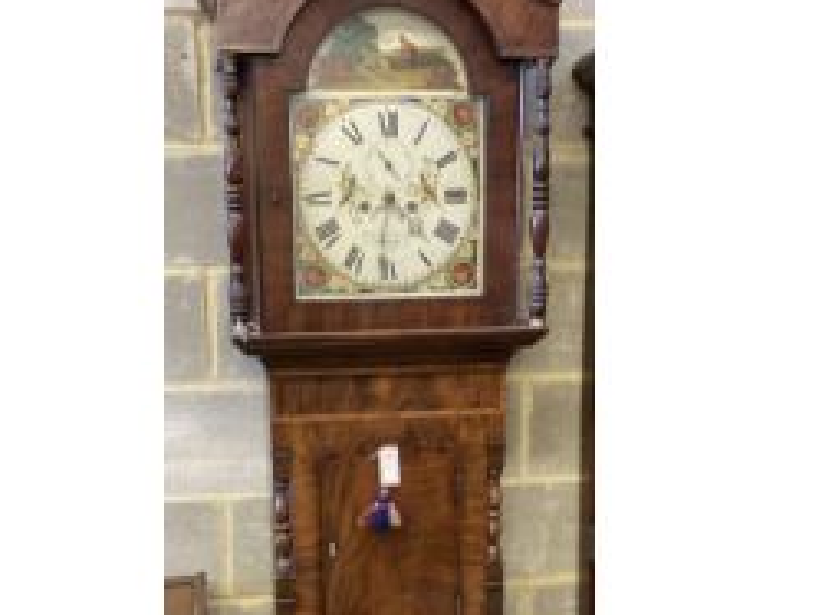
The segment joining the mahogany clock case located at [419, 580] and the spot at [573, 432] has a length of 0.56 metres.
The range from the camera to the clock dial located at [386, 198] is 3.05 metres.
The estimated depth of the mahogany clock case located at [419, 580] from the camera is 3.22 metres.
